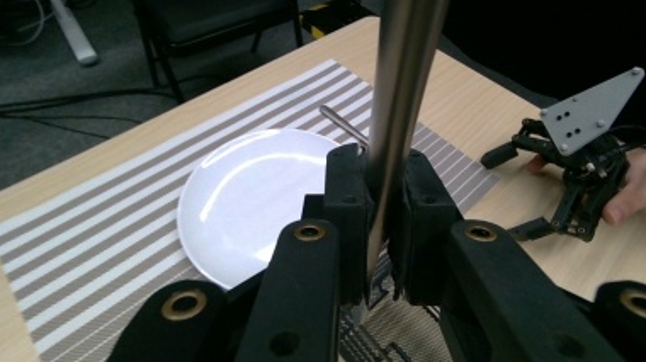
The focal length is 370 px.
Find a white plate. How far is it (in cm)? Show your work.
Pixel: (249, 184)
Endpoints: (194, 265), (297, 129)
Size in pixels = √((297 − 194)² + (265 − 129)²) = 171 px
Physical size ≈ 18.8 cm
Distance = focal length × physical size ÷ size in pixels = 370 × 18.8 ÷ 171 = 40.7 cm
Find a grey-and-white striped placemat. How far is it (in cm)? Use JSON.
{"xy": [92, 254], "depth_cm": 35.2}
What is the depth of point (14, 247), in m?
0.352
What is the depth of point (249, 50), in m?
1.583
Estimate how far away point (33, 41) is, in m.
1.573
